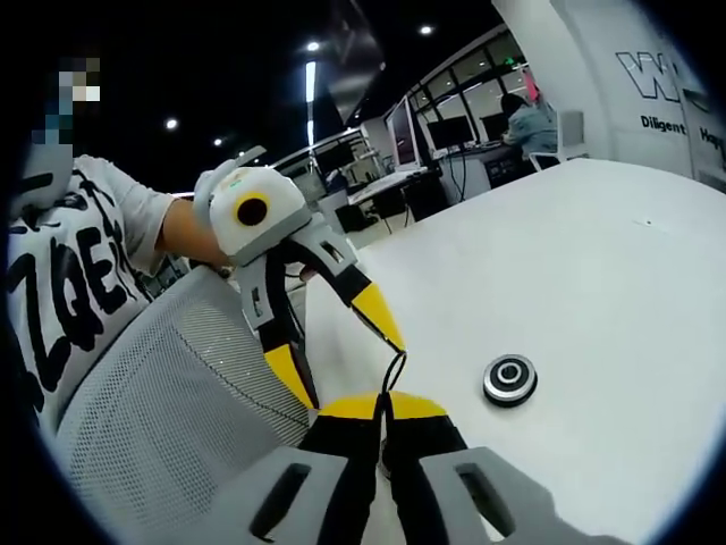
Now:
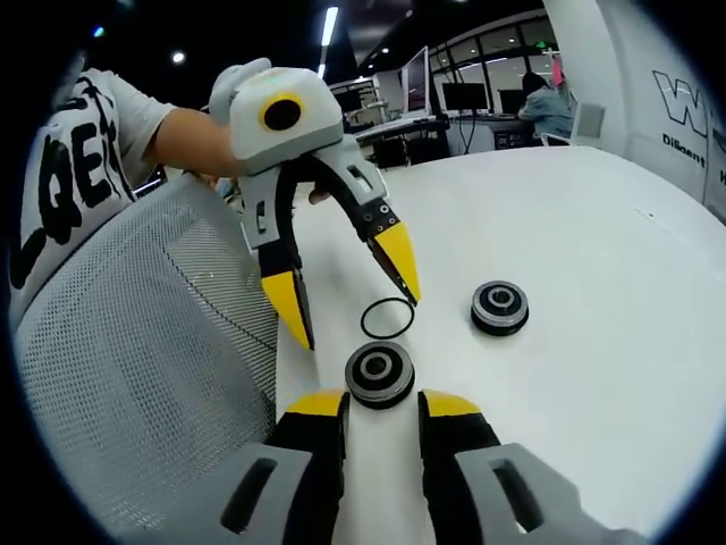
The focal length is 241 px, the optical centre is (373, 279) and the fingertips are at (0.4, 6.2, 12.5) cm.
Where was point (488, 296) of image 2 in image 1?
[497, 373]
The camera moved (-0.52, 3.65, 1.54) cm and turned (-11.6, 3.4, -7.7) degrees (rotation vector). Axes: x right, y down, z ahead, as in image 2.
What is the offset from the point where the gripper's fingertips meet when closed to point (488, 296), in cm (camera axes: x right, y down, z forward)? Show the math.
In image 1: (497, 373)
Lens distortion: too large to triangulate
Depth by eye ≈ 15.3 cm
Right of the camera ≈ 8.0 cm
Down from the camera ≈ 1.2 cm
Offset = (right, down, depth) - fingertips = (8.0, 1.2, 15.3) - (0.4, 6.2, 12.5) = (7.6, -5.0, 2.8) cm
Would closing now pinch that exact spot? no
